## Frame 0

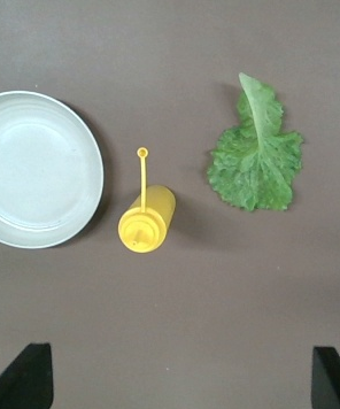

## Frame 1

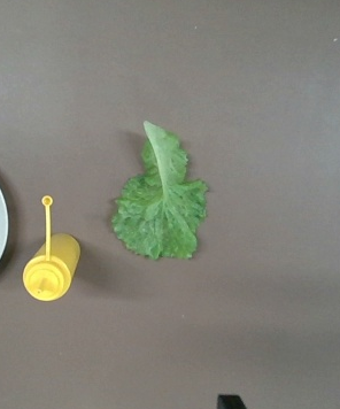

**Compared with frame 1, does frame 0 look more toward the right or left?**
left

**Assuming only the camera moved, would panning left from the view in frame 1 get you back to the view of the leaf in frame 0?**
yes

